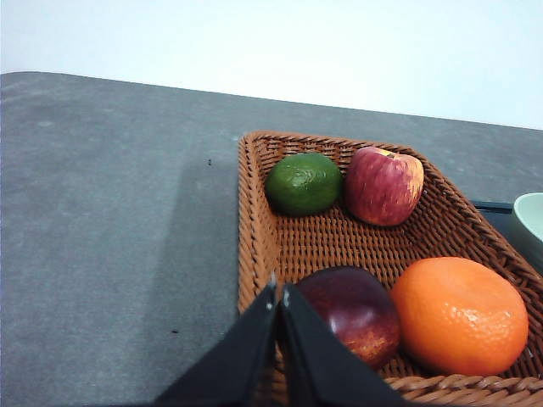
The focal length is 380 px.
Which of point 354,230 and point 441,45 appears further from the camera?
point 441,45

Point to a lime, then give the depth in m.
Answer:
(304, 183), 0.338 m

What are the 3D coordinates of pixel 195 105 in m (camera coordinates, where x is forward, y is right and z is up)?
(0.632, -0.142, 0.160)

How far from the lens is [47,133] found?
46.9 cm

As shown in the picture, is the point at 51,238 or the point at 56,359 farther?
the point at 51,238

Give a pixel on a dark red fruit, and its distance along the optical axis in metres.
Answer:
(352, 312), 0.197 metres

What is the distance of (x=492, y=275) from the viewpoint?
238 mm

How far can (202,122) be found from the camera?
0.576 m

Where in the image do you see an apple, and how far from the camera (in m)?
[383, 185], 0.337 m

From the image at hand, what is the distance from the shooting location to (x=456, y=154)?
61.1 cm

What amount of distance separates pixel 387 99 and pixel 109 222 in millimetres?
574

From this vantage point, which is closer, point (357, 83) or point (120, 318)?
point (120, 318)

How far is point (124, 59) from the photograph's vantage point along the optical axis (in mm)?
661

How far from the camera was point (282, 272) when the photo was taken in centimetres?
30.1

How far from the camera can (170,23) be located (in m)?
0.634

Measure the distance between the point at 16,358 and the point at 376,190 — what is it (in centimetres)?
28.2

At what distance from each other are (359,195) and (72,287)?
0.240 meters

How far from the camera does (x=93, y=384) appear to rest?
0.216 m

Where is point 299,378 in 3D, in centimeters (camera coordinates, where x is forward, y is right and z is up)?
(8.4, 0.4, -3.8)

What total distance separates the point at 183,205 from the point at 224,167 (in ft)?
0.320
